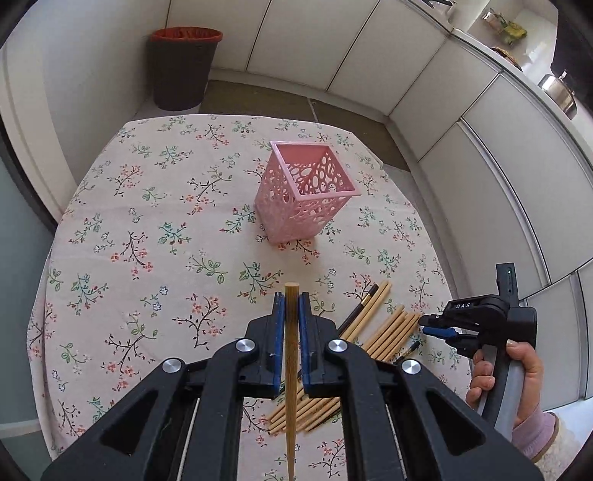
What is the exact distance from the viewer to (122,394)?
141 millimetres

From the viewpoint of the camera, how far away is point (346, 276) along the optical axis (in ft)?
0.986

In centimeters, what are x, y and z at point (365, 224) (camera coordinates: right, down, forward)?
(10.9, -2.5, 35.9)

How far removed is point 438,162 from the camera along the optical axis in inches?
33.40

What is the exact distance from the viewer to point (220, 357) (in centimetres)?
7.0

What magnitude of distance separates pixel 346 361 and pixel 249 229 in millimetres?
231

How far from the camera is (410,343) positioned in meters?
0.285

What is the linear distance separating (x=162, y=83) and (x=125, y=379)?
0.859m

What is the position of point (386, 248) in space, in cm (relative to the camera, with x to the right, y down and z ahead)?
(14.1, 1.2, 35.2)

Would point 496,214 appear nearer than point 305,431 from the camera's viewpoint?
No

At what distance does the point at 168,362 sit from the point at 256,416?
0.582 feet

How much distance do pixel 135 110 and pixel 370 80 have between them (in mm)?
1049

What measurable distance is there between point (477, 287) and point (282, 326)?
2.913ft

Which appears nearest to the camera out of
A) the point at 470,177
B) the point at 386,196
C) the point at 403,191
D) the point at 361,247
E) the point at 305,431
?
the point at 305,431

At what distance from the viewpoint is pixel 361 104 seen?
1.075 meters

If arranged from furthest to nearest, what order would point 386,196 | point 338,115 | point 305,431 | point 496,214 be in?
point 338,115, point 496,214, point 386,196, point 305,431

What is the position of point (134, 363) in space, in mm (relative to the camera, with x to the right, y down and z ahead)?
(-155, 117, 163)

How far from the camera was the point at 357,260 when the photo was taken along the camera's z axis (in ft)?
1.049

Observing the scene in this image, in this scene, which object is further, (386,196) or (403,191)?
(403,191)

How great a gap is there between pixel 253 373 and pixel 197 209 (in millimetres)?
241

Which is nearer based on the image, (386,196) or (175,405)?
(175,405)

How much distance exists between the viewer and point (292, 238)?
0.283m

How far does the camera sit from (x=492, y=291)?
597mm
